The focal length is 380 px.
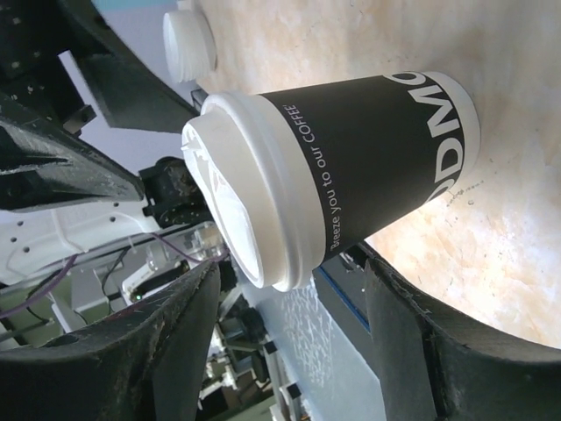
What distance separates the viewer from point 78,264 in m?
0.860

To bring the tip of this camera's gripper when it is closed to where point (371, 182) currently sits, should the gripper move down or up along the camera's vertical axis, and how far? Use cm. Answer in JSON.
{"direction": "up", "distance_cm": 3.2}

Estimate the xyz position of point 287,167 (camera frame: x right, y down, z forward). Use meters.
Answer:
(0.002, -0.015, 0.131)

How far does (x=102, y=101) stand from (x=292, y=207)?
169 mm

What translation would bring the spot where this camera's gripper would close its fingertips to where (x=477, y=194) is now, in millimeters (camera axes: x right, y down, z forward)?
(95, -30, 37)

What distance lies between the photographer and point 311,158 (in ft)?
0.449

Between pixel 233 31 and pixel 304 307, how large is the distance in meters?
0.369

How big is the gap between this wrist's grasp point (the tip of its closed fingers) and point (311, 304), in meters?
0.366

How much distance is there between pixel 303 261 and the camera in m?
0.141

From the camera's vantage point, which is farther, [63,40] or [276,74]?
[276,74]

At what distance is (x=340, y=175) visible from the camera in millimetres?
140

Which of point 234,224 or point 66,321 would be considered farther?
point 66,321

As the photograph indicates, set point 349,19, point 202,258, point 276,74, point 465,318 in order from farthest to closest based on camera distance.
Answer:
1. point 202,258
2. point 276,74
3. point 349,19
4. point 465,318

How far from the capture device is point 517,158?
15.8cm

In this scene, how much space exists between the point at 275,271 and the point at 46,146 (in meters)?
0.125

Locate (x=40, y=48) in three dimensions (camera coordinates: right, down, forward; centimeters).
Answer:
(-13.2, -8.9, 21.5)

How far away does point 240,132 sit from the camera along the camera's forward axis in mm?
133

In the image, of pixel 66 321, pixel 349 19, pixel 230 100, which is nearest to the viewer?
pixel 230 100

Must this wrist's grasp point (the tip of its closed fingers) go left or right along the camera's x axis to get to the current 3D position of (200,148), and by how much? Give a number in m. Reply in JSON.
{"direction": "left", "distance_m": 0.035}

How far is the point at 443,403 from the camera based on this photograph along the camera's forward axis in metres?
0.067

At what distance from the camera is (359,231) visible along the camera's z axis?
154 mm

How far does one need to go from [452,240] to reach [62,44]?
25.0cm

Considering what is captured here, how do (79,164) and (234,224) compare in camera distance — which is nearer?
(234,224)

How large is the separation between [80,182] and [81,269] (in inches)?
30.30

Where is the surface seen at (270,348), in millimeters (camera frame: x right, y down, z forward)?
(-22, 317, 869)

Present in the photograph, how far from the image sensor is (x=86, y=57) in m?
0.220

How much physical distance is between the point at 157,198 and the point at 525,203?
431mm
